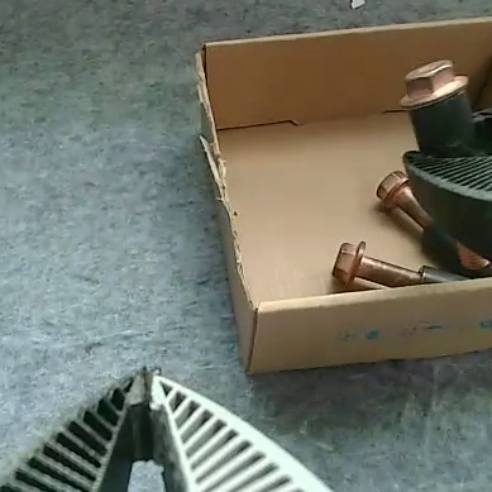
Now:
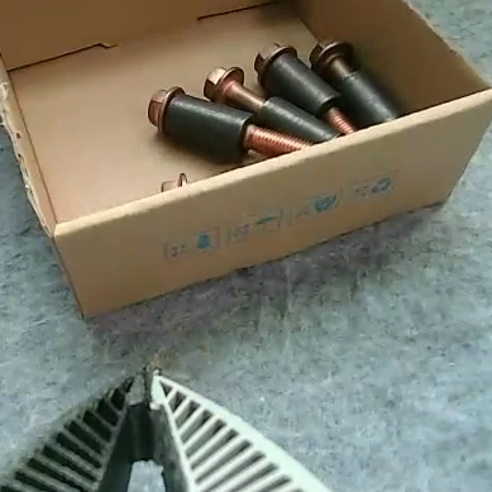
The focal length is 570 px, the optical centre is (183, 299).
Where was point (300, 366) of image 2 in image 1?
[435, 464]
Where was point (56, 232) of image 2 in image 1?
[260, 308]
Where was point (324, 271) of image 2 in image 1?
[470, 379]
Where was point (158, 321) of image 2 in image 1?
[311, 391]
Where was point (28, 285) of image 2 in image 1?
[201, 331]
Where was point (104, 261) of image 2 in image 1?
[285, 336]
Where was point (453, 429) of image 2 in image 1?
out of view
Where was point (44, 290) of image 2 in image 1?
[215, 339]
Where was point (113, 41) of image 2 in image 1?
[303, 120]
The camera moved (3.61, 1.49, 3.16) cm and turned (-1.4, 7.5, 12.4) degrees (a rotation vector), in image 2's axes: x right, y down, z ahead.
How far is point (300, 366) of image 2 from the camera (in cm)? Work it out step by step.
In image 1: (435, 464)
Lens distortion: small
With the camera's turn undone = (435, 464) rotated by (1.4, -7.5, -12.4) degrees = (376, 394)
Shift in x = 376 − 300 = 76 px
Pixels from centre = 376 − 183 = 193 px
Depth = (focal length × move right − pixels from centre × move ahead) ÷ shift = (570 × 3.61 − 193 × 3.16) ÷ 76 = (2057.7 − 609.88) ÷ 76 = 1447.82 ÷ 76 = 19.1 cm
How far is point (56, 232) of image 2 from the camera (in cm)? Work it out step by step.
In image 1: (260, 308)
Lens distortion: small
With the camera's turn undone = (260, 308) rotated by (1.4, -7.5, -12.4) degrees = (184, 286)
Shift in x = 184 − 56 = 128 px
Pixels from centre = 184 − 183 = 1 px
Depth = (focal length × move right − pixels from centre × move ahead) ÷ shift = (570 × 3.61 − 1 × 3.16) ÷ 128 = (2057.7 − 3.16) ÷ 128 = 2054.54 ÷ 128 = 16.1 cm
